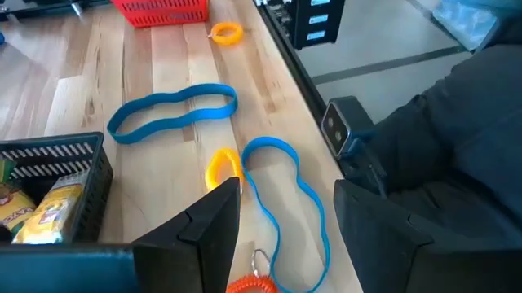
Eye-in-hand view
### To close the sideways distance to the yellow packet near 44,229, should the arm shift right or left as seen by the wrist camera?
Left.

### During a right-to-left gripper sweep in the camera's view, is the yellow packet near 44,229 reached before or after the gripper's present spot?
After.

### Which way should the gripper drift, right or left, to steer clear of the black basket near 51,157?
Right.

